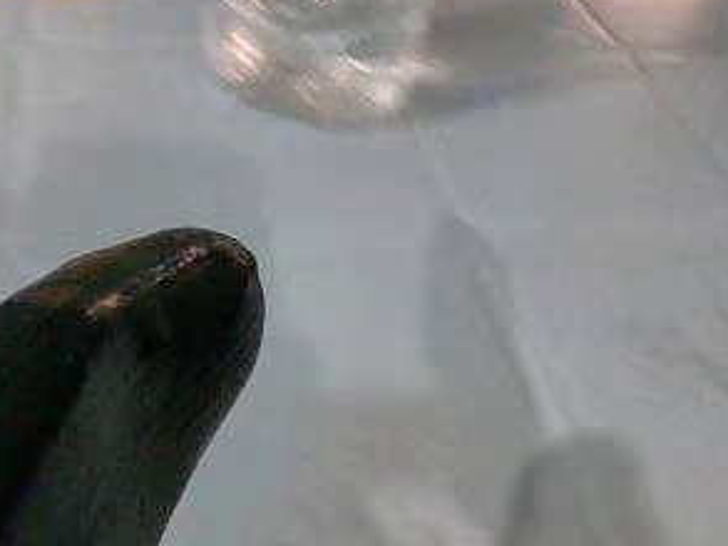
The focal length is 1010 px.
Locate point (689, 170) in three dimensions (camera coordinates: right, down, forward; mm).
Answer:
(100, -32, 299)

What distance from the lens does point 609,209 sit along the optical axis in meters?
0.271

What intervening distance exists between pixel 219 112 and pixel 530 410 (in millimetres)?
128

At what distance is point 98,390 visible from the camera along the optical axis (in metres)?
0.073

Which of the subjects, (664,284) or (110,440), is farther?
(664,284)

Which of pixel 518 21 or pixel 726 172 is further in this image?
pixel 518 21

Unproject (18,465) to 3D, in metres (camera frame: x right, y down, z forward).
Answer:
(-0.021, 0.012, 0.065)

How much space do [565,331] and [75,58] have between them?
6.32 inches

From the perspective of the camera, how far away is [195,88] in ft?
0.946

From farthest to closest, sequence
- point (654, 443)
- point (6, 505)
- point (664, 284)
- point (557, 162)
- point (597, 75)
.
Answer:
1. point (597, 75)
2. point (557, 162)
3. point (664, 284)
4. point (654, 443)
5. point (6, 505)

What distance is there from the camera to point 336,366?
0.672 ft

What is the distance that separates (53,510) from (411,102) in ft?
0.805

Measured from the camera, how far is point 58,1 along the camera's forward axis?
317mm

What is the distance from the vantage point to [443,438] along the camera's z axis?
0.635 feet

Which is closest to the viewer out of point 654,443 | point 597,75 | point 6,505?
point 6,505

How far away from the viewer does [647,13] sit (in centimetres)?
41.5

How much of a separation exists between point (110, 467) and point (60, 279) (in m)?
0.016

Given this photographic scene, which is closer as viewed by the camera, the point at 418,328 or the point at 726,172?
the point at 418,328

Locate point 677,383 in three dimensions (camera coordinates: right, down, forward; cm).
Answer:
(6.9, 2.4, 21.7)

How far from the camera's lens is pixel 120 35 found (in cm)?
30.6

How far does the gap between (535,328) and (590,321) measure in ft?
0.048

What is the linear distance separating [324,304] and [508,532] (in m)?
0.066

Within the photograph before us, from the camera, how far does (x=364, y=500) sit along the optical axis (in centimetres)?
17.9
